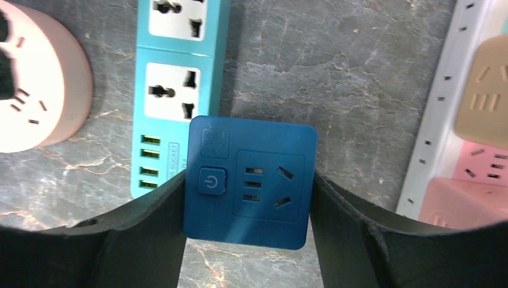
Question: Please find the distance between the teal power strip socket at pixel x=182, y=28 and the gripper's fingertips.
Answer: 9.4 centimetres

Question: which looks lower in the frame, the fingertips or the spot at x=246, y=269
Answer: the spot at x=246, y=269

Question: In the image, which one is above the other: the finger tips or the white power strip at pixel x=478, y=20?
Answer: the white power strip at pixel x=478, y=20

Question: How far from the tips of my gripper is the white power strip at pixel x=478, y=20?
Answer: 15.5 centimetres

